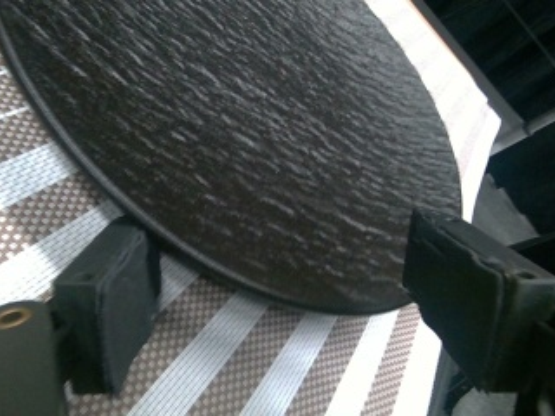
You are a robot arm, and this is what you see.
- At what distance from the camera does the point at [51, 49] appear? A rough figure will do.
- 93 millimeters
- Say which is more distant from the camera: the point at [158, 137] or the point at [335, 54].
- The point at [335, 54]
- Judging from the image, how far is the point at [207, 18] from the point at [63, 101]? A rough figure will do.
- 89 millimeters
